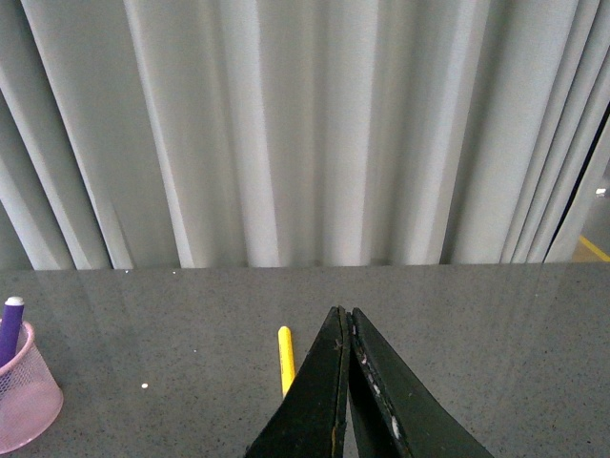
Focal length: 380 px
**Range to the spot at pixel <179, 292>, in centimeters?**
59.0

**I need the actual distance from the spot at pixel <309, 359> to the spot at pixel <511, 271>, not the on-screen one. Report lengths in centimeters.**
64.6

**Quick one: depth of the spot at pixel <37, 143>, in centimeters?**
51.0

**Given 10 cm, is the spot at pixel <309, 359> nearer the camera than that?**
yep

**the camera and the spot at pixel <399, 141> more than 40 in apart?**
nope

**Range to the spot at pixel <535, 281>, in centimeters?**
60.1

